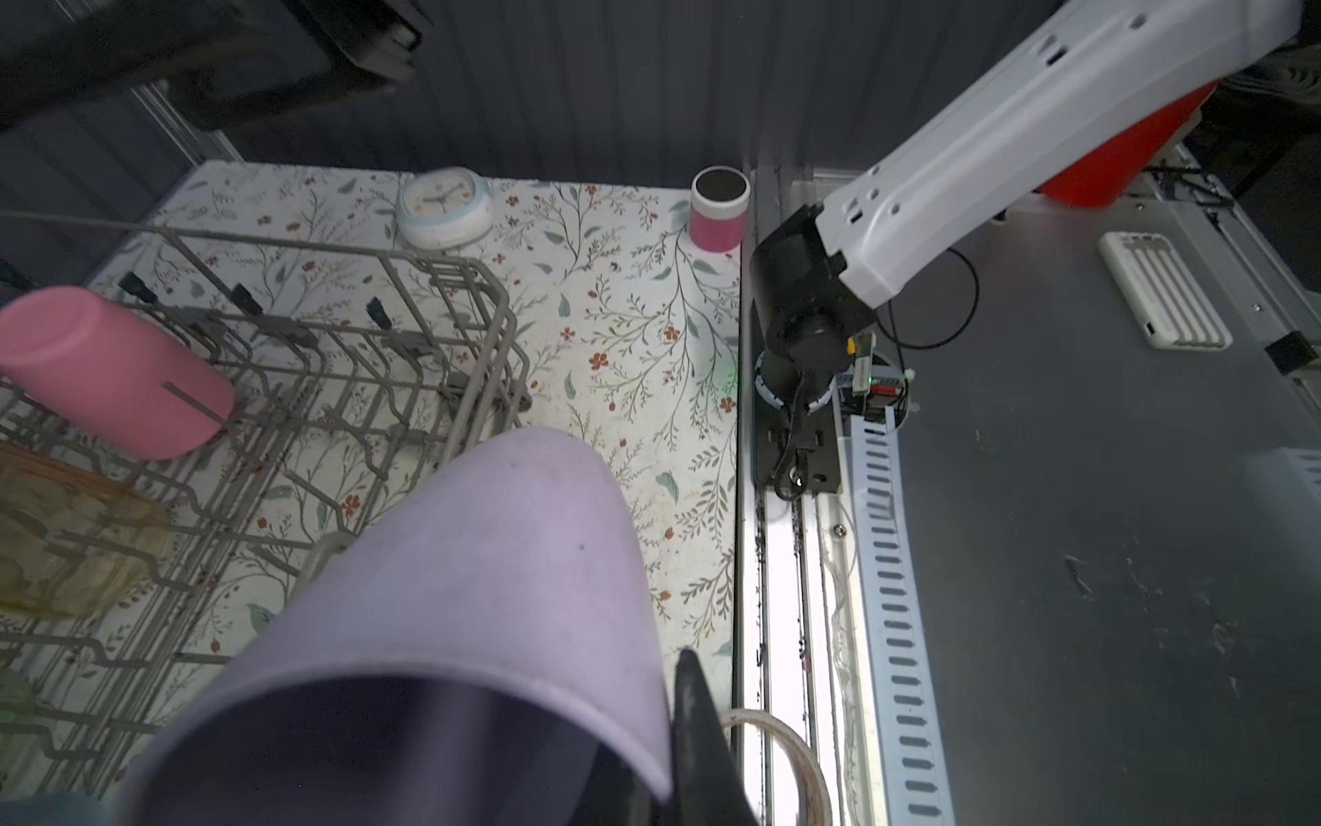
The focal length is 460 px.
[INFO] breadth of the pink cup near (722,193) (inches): 2.3
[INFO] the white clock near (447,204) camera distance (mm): 518
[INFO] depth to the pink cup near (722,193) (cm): 49.5
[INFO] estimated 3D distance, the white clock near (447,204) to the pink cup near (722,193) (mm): 306
